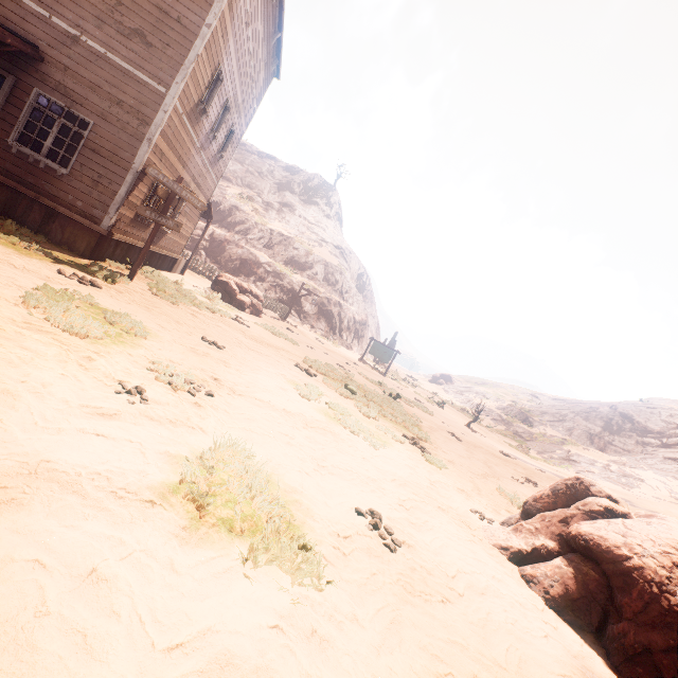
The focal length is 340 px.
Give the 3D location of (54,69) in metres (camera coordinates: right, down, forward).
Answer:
(-7.09, -6.72, 8.45)

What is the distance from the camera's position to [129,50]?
8.71 metres

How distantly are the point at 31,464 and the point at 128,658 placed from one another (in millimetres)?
1483

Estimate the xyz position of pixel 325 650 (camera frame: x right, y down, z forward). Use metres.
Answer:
(-0.08, 1.99, 2.16)

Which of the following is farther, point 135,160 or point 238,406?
point 135,160

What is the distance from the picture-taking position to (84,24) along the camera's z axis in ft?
27.7

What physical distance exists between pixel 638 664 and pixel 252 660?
4.40 metres

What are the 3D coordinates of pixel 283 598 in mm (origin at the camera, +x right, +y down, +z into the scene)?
(-387, 1801, 2357)

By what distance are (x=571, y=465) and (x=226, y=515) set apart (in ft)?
91.0

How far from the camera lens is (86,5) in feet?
27.5

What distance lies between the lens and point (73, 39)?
843 cm

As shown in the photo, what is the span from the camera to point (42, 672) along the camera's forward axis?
4.58 ft

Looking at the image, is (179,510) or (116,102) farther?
(116,102)

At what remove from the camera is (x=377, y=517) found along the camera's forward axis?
13.5ft

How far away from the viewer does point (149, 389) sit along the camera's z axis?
430 cm

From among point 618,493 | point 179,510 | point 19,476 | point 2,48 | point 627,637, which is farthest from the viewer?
point 618,493

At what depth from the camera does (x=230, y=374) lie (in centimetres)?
665

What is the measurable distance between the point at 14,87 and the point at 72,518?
37.8ft

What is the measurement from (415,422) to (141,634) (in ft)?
36.9

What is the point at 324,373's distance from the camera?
1203 centimetres

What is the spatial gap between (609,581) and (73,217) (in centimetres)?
1295

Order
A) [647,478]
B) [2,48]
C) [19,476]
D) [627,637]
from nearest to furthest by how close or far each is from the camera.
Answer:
[19,476] → [627,637] → [2,48] → [647,478]

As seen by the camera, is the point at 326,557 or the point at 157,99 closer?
the point at 326,557
